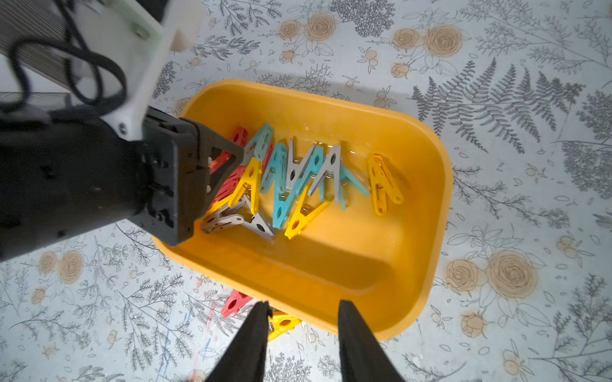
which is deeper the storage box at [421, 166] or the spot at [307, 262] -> spot at [307, 262]
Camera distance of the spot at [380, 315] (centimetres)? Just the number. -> 16.9
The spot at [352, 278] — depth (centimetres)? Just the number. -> 21.6
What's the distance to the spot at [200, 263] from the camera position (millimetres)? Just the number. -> 183
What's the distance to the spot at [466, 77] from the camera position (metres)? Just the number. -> 0.235
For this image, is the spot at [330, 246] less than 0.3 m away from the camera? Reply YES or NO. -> YES
